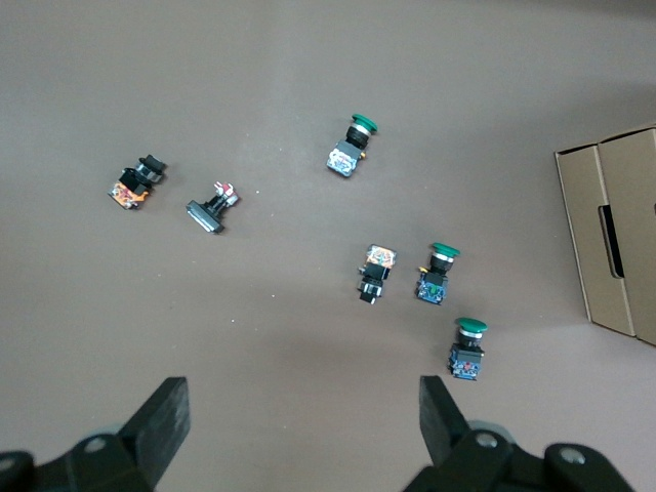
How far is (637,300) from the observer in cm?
44.5

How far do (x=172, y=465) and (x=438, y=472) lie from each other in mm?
610

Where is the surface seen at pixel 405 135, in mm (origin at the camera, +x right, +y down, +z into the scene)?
(101, -151, 537)

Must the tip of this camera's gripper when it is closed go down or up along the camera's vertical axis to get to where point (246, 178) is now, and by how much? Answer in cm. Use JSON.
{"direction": "up", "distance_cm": 15.4}

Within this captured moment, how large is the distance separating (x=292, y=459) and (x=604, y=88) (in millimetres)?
670

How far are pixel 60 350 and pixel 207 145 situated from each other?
363mm

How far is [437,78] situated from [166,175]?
392 mm

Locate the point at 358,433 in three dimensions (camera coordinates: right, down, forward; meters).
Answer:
(0.039, 0.265, 0.564)

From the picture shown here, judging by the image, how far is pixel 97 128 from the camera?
1.786 feet

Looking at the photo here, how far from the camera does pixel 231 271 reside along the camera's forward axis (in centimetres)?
55.3

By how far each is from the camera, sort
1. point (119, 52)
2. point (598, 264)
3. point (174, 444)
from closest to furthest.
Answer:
point (174, 444) < point (598, 264) < point (119, 52)

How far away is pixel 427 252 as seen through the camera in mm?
546

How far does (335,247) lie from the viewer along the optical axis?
548mm

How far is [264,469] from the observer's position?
571 millimetres

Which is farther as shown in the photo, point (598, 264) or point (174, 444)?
point (598, 264)

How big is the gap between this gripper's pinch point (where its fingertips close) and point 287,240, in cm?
39.4

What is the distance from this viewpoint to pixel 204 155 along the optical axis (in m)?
0.54

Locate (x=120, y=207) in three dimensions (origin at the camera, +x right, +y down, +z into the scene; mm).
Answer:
(-293, -56, 550)

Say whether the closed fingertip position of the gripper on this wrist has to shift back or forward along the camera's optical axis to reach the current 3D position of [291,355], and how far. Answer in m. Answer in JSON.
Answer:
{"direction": "forward", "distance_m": 0.395}

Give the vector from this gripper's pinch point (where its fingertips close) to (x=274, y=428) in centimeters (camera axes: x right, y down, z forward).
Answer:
(-7.0, 20.0, 40.2)

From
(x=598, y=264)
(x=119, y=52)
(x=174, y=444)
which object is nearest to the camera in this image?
(x=174, y=444)

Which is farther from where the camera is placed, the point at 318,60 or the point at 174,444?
the point at 318,60

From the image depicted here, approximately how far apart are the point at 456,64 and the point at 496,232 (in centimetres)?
23.3

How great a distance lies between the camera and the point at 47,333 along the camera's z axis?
0.56m

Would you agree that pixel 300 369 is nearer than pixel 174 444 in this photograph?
No

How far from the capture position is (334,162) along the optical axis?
1.701 ft

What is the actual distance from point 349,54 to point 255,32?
130mm
